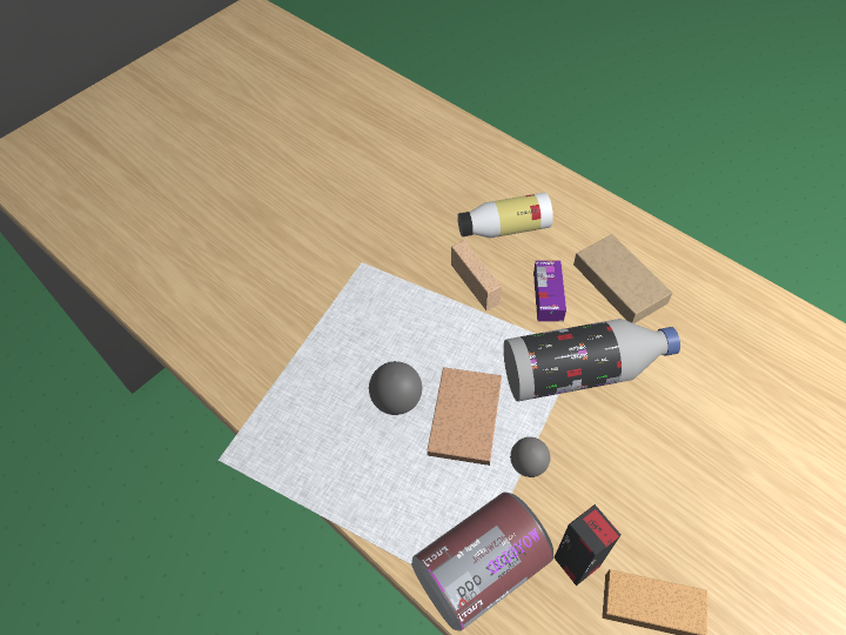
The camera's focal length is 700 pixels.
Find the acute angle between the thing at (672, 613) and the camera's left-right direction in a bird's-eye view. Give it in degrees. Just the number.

13

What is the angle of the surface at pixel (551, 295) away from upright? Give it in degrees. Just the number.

90

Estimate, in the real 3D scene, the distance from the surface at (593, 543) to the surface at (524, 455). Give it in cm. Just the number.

13

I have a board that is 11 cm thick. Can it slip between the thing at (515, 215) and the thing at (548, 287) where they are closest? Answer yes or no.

No.

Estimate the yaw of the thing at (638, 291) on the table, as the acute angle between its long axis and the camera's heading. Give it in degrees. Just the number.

29

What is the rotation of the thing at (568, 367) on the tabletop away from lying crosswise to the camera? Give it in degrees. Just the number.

11

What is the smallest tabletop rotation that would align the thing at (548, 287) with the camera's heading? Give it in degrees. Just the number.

4

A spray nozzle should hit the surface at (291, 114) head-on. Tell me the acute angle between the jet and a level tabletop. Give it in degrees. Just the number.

90

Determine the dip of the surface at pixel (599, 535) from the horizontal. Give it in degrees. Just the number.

0

